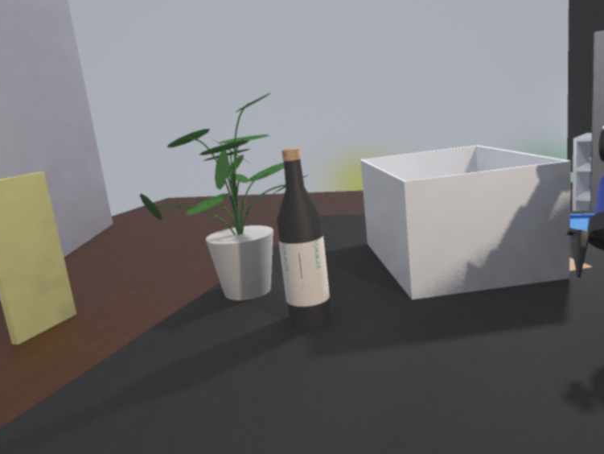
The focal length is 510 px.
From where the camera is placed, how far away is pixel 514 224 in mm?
922

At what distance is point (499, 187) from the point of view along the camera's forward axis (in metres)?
0.904

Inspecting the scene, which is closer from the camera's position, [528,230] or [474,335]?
[474,335]

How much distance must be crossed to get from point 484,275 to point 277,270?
46.8 cm

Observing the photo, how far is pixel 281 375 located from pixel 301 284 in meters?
0.173

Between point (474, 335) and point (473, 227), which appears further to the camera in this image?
point (473, 227)

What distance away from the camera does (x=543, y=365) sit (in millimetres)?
677

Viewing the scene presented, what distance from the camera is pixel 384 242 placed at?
112.1cm

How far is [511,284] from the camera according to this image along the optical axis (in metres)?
0.948

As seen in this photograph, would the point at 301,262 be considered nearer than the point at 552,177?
Yes

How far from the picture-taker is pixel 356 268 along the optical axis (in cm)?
114.4

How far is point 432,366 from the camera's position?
2.308 ft

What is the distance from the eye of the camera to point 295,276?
849 millimetres

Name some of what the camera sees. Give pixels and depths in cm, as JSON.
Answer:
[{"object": "bottle", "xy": [302, 249], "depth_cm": 83.5}]

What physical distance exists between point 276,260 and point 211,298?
0.254 meters

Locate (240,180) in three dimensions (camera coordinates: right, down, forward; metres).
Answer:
(-0.126, -0.094, 1.033)

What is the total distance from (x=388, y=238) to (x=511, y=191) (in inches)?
10.61

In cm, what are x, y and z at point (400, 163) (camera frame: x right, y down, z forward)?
(24.9, -15.9, 128.3)
